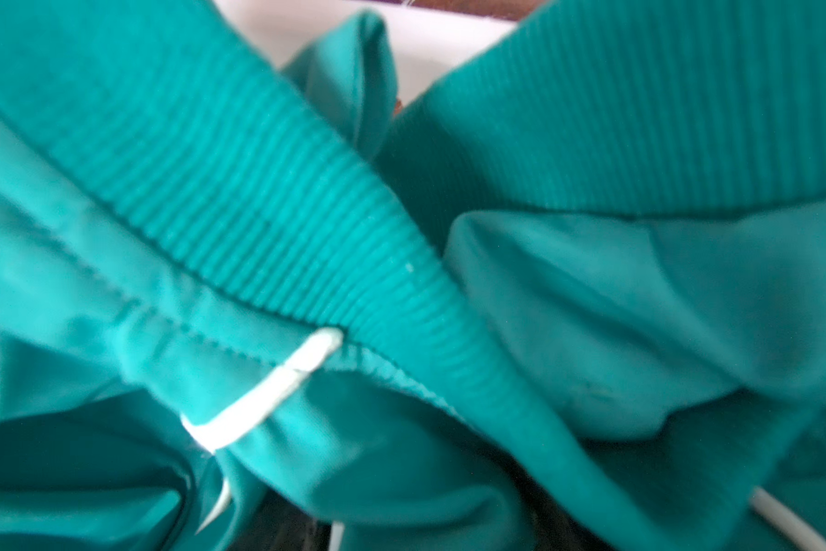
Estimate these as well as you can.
- How far off is the white drawcord located at [272, 389] from the hand's fingertips in centimeters?
- about 5.7 cm
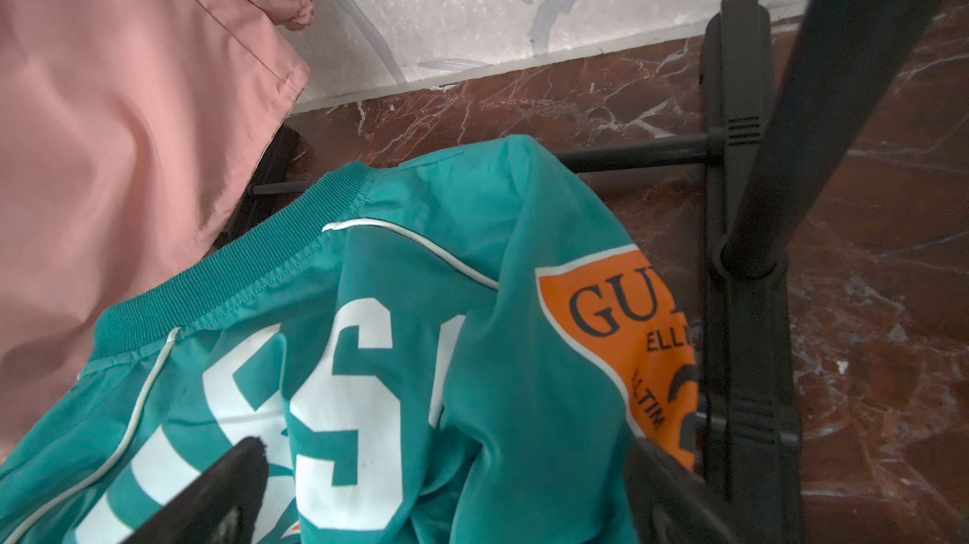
- How far off is the white drawcord located at [19, 531] from the hand's fingertips in centimeters?
- about 22.1 cm
